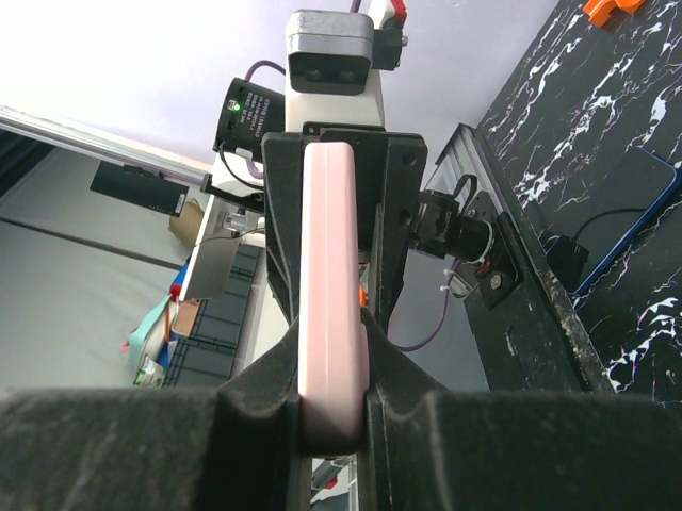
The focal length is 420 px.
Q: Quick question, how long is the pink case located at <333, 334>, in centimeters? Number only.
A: 6.9
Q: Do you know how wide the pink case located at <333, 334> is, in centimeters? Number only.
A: 1.2
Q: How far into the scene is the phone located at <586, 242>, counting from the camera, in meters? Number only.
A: 0.427
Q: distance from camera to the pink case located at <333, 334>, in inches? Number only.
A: 3.1
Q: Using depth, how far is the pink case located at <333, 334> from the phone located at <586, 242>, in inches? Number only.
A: 17.0
